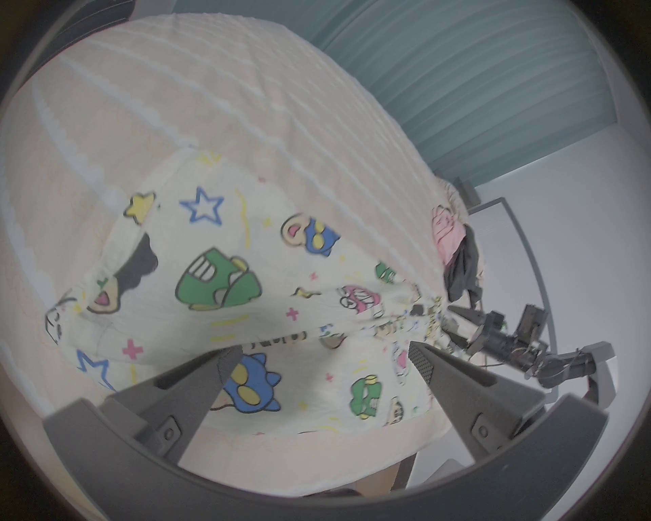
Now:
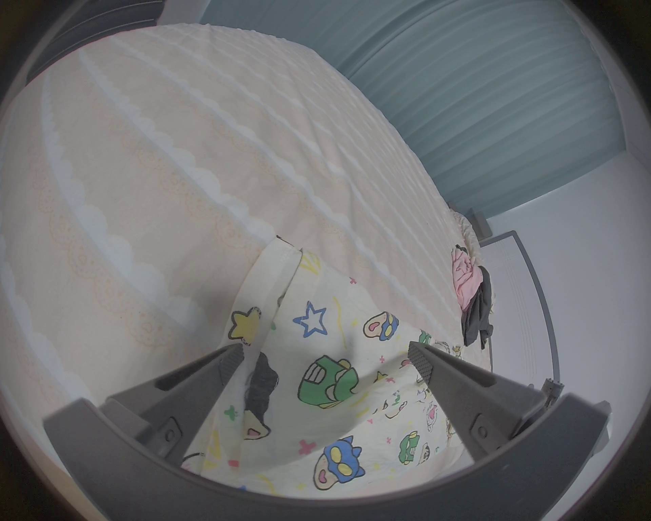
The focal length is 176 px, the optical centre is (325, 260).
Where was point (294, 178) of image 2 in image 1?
[228, 110]
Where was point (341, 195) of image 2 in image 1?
[280, 125]
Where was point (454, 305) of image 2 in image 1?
[433, 257]
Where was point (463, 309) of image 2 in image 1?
[445, 264]
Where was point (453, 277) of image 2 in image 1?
[433, 230]
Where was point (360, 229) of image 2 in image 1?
[299, 153]
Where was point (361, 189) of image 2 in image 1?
[309, 125]
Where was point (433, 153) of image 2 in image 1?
[414, 121]
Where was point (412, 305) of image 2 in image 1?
[369, 235]
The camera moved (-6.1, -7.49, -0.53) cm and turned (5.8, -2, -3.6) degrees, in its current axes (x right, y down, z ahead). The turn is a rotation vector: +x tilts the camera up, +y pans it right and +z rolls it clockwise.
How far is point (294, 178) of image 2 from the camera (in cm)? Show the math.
In image 1: (228, 110)
Lens distortion: too large to triangulate
Depth ~ 17.0 cm
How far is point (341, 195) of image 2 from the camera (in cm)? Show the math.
In image 1: (280, 125)
Lens distortion: too large to triangulate
Depth ~ 21.3 cm
